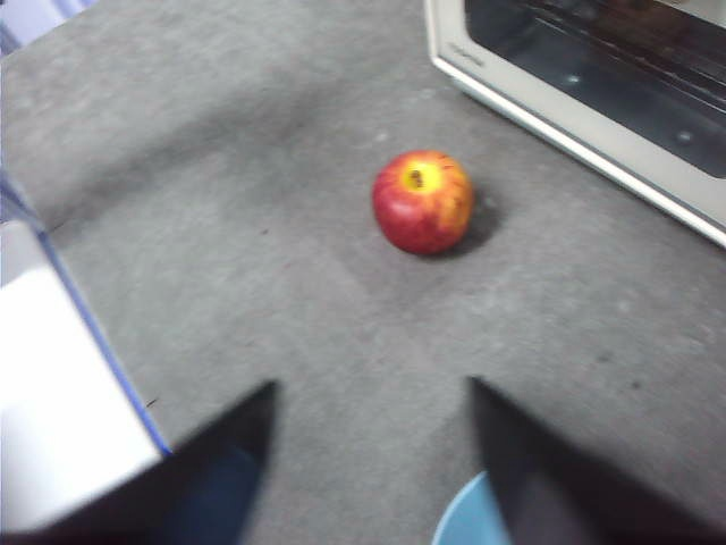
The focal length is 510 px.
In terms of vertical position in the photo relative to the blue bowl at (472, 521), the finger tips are further up.
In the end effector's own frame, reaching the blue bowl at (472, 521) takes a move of 4.9 cm to the right, 13.8 cm down and 9.0 cm forward.
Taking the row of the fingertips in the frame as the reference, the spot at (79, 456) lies below it.
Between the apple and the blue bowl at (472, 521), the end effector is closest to the blue bowl.
